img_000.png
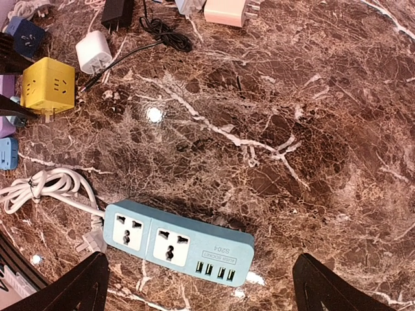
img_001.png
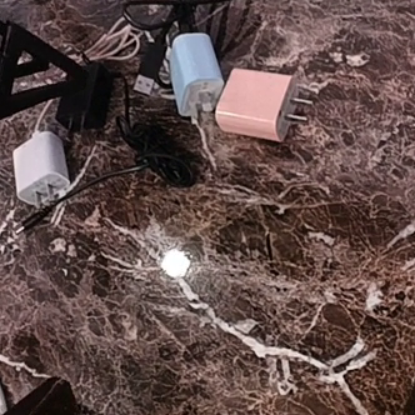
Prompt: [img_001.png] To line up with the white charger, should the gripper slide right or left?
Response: left

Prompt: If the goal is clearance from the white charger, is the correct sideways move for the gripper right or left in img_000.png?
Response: right

